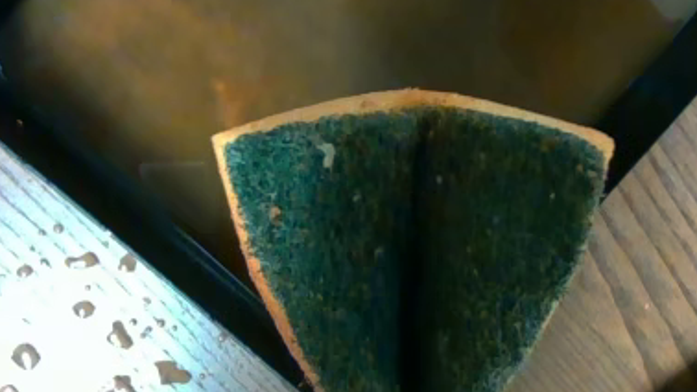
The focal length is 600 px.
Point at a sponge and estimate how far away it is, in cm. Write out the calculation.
Location: (413, 196)
Endpoints: (275, 320), (588, 227)
Span in the image = sqrt((588 - 275)^2 + (320 - 227)^2) = 327 px
True span: about 4.0 cm
Depth = focal length * true span / span in the image = 600 * 4.0 / 327 = 7.3 cm
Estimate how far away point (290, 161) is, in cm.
7.3
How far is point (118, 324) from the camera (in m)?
0.21
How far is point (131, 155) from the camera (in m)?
0.20
